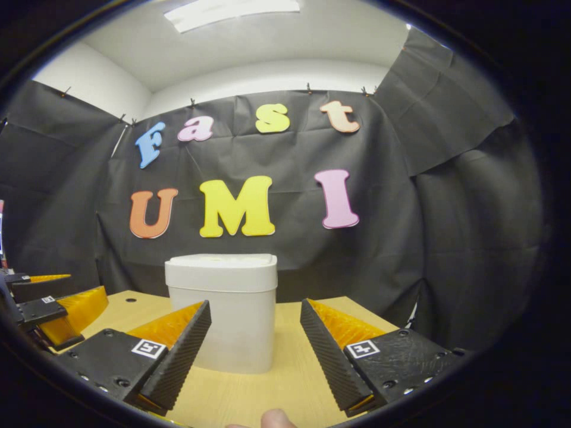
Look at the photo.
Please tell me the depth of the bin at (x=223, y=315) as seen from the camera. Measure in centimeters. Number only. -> 26
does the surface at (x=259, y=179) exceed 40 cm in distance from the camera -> yes
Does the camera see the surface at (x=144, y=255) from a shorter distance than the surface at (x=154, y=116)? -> yes
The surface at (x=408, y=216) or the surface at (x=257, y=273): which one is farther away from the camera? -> surface at (x=408, y=216)
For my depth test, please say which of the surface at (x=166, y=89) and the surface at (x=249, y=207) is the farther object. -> surface at (x=166, y=89)
